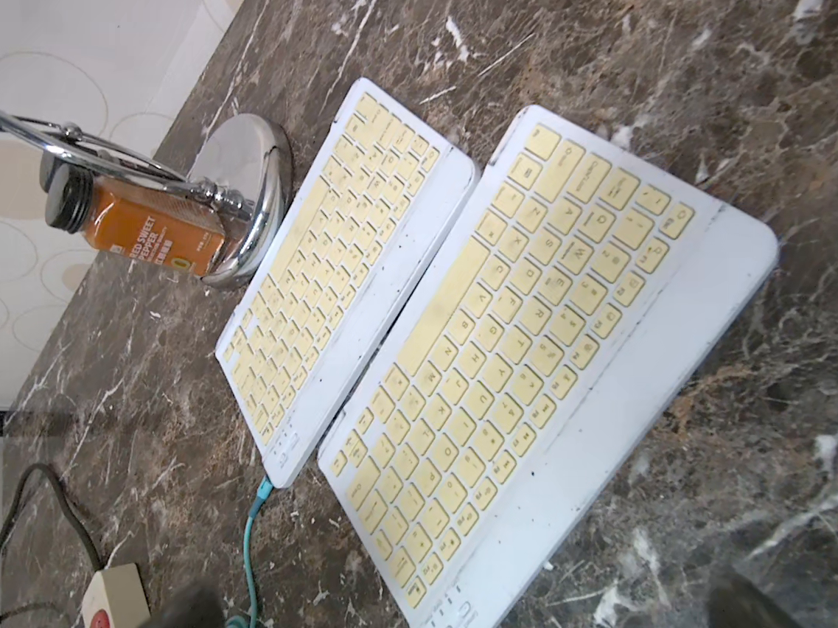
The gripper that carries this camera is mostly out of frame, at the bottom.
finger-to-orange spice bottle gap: 36.8 cm
